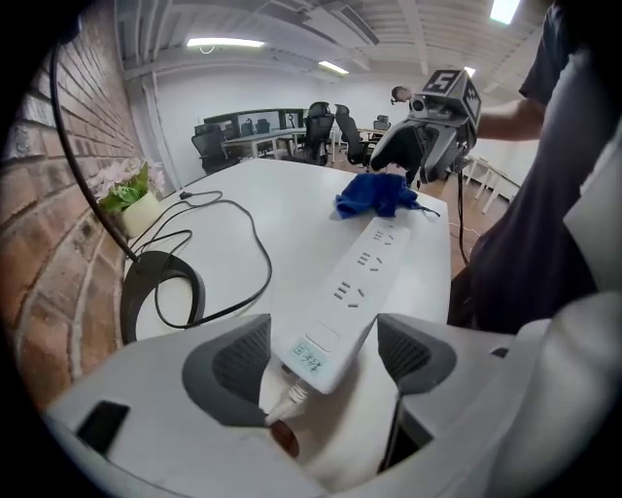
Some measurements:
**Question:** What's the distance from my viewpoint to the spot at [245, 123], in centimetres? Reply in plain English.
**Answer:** Looking through the camera, the spot at [245, 123] is about 277 centimetres away.

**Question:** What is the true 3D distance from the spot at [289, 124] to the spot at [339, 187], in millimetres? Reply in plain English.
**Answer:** From the spot at [289, 124] to the spot at [339, 187] it is 4692 millimetres.

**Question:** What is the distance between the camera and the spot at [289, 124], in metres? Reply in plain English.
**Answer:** The range from the camera to the spot at [289, 124] is 3.53 metres.

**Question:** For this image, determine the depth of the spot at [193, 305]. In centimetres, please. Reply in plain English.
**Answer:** The spot at [193, 305] appears at a camera distance of 12 centimetres.

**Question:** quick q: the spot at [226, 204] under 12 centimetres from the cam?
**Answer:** no

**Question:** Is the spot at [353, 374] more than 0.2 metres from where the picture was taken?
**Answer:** no

